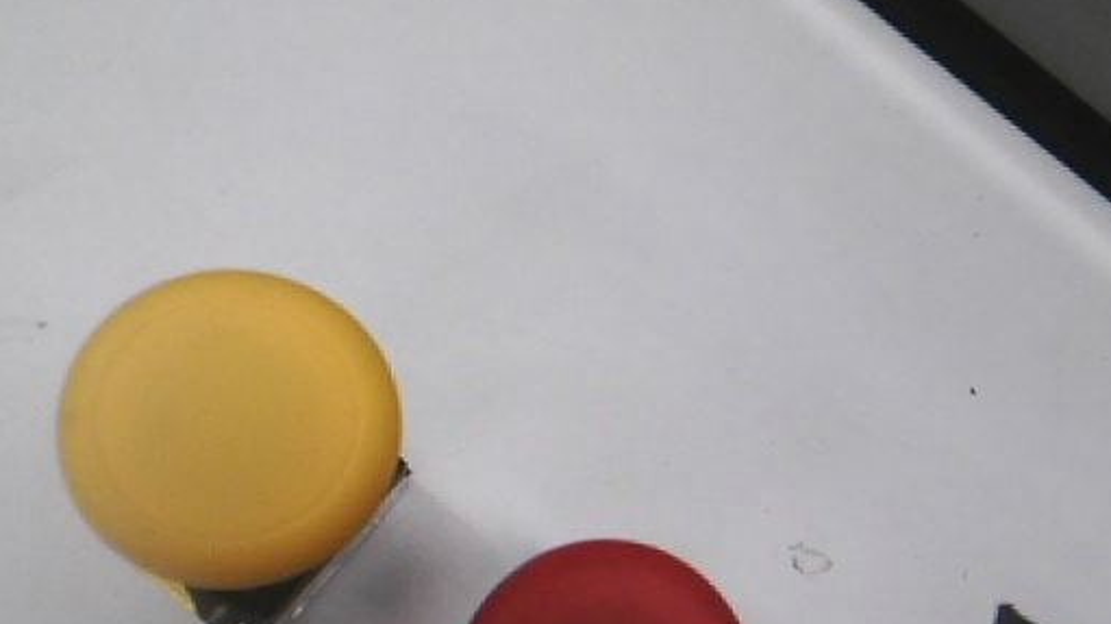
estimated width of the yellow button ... 4 centimeters.
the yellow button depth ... 13 centimeters.
